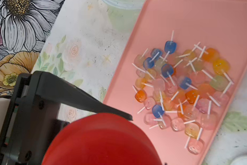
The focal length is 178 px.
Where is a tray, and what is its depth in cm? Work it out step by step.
Location: (197, 13)
Opposite edges: (126, 44), (234, 95)
Span in the image = √((234 - 126)² + (95 - 44)²) = 119 px
Actual span ≈ 22.3 cm
Depth = focal length · actual span / span in the image = 178 · 22.3 / 119 = 33.4 cm
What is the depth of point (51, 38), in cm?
65.2
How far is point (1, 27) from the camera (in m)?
0.59
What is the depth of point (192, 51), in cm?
32.1
